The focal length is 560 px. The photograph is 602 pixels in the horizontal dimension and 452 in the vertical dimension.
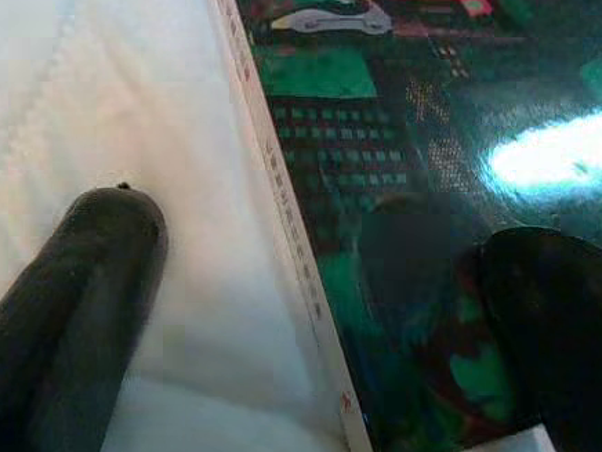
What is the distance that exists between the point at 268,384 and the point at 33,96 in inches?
2.85

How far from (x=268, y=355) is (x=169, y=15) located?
0.253 feet

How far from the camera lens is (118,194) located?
96 millimetres

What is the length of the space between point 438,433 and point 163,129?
0.075 meters

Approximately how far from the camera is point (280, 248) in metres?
0.108

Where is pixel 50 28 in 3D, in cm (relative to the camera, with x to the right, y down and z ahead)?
(-5.4, -4.2, 11.6)

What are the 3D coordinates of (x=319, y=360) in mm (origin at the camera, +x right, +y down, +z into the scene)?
(3, 24, 103)

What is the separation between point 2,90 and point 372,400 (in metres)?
0.091

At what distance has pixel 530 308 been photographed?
87 mm

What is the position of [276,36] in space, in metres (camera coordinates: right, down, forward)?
(-0.005, -0.040, 0.116)

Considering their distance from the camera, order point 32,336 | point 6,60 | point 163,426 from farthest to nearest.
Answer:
point 6,60 > point 163,426 > point 32,336

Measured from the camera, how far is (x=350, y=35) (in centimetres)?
12.0

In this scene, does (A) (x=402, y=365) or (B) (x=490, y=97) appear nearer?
(A) (x=402, y=365)

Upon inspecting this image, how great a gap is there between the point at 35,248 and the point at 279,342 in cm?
4.6

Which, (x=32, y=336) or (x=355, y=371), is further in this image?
(x=355, y=371)

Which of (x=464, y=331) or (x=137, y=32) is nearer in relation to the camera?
(x=464, y=331)

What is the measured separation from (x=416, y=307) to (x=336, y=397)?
0.021 metres

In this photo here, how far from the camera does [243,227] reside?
0.107 meters

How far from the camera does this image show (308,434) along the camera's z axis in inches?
3.87

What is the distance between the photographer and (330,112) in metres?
0.112

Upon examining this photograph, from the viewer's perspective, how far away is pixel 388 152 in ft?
0.358

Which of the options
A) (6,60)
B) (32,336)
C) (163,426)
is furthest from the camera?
(6,60)

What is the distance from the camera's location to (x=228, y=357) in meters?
0.097
